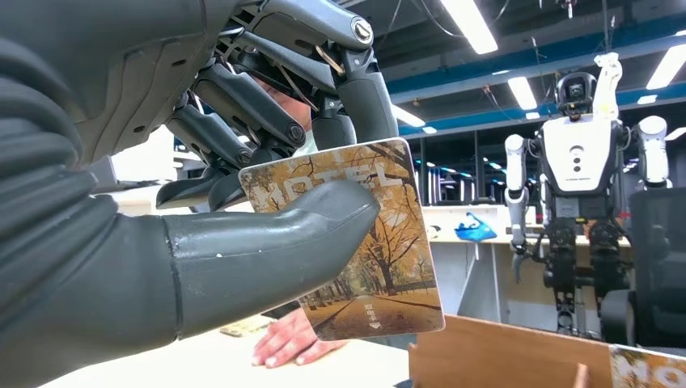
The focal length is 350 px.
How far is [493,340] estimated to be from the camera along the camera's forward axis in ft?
0.565

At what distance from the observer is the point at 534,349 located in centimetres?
16.3

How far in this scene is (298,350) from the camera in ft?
1.494
